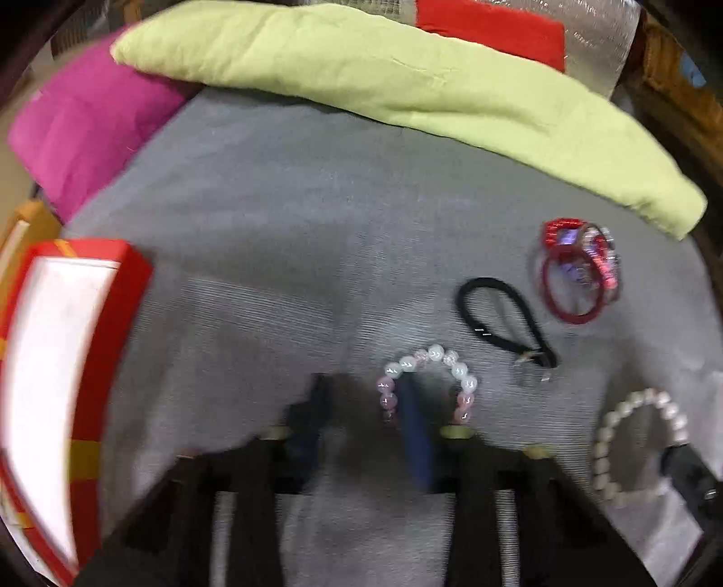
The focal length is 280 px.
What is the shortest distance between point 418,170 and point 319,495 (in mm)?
222

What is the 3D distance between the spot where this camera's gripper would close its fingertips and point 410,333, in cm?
3.4

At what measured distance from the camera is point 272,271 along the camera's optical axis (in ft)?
0.485

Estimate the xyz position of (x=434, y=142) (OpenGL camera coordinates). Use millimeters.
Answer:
(70, 158, -221)

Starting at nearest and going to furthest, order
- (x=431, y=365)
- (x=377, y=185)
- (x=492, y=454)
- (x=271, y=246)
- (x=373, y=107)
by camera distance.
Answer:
(x=492, y=454) < (x=431, y=365) < (x=271, y=246) < (x=377, y=185) < (x=373, y=107)

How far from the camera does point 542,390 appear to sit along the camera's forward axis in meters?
0.119

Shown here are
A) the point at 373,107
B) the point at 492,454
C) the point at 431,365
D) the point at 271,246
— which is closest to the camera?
the point at 492,454

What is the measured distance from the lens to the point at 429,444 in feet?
0.257

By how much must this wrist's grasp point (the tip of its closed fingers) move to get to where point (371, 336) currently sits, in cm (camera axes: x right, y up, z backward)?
(0.5, 2.2, -0.3)

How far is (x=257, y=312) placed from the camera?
0.136m

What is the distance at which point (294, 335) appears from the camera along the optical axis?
132 millimetres

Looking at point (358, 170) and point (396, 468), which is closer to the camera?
point (396, 468)

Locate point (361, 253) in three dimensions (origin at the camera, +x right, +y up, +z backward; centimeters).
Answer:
(0.0, 3.2, -15.5)

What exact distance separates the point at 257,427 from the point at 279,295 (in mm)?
68

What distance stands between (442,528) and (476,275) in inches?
5.32

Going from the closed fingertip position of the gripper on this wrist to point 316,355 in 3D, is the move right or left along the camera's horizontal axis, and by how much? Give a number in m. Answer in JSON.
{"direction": "left", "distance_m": 0.021}

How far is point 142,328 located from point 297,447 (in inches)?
4.94

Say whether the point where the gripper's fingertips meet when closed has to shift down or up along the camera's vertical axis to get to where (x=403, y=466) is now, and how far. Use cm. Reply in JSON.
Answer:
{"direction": "down", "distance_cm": 3.3}

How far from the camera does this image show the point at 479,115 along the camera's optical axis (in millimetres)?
206

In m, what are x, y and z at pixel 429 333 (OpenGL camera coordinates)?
(0.034, -0.011, -0.134)

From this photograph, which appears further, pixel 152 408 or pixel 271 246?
pixel 271 246

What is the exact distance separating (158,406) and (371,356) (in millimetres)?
114

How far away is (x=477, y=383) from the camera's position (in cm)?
12.2

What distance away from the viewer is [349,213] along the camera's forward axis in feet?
0.557

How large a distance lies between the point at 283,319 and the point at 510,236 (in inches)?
6.14

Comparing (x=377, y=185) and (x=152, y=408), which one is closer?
(x=152, y=408)

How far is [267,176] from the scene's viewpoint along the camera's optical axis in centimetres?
18.7
